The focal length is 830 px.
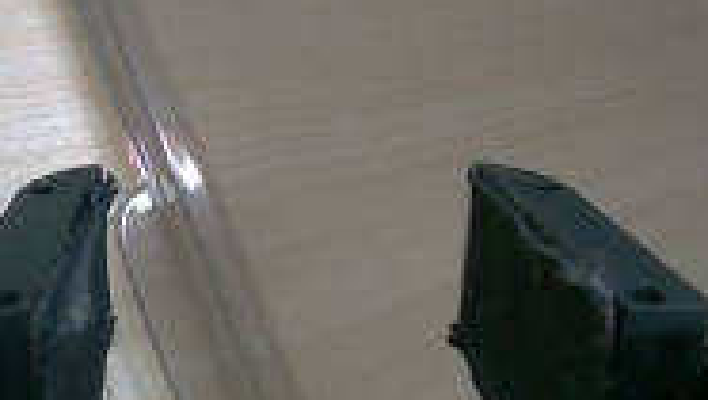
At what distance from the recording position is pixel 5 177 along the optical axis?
4.72 inches

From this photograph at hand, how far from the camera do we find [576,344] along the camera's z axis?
0.249 feet

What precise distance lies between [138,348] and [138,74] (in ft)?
0.157

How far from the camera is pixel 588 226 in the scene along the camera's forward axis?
0.085 m

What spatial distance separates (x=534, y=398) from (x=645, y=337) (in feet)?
0.052

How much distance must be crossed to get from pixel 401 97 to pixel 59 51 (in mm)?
75

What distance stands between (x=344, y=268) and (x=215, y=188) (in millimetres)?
29

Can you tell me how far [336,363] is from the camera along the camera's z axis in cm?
14.4

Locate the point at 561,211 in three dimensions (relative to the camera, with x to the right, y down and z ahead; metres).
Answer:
(0.021, 0.001, 0.089)

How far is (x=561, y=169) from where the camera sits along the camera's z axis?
0.673ft

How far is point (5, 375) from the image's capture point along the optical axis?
6.8cm

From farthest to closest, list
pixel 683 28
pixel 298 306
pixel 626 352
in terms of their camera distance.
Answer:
pixel 683 28
pixel 298 306
pixel 626 352

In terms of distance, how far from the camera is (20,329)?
2.64 inches

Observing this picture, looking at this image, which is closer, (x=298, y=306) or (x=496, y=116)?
(x=298, y=306)

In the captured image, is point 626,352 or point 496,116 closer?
point 626,352

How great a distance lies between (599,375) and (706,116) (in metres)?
0.207

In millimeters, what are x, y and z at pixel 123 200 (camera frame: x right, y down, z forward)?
(-37, 0, 130)

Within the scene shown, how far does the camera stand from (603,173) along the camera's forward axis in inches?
8.47

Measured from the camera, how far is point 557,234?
0.084 metres

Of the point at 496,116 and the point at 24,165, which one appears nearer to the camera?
the point at 24,165

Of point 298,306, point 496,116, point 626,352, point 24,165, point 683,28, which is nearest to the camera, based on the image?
point 626,352

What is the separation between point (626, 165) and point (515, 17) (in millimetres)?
47

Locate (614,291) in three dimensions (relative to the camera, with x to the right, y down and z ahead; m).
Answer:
(0.021, 0.008, 0.073)
